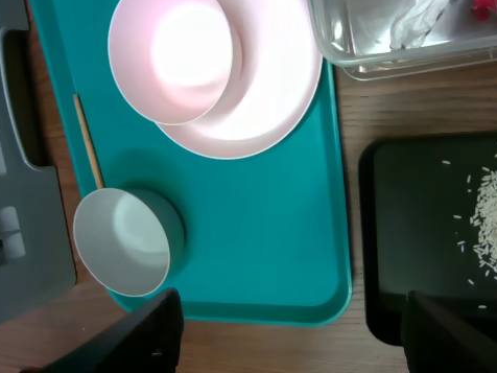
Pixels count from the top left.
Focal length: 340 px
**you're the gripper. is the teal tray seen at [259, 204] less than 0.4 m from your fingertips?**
yes

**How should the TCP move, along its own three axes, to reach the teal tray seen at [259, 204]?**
left: 0.033 m, down: 0.092 m, forward: 0.235 m

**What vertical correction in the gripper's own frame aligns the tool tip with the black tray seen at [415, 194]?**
down: 0.064 m

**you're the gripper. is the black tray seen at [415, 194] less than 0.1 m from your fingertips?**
no

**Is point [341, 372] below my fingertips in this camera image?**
yes

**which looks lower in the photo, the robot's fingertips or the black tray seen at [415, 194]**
the robot's fingertips

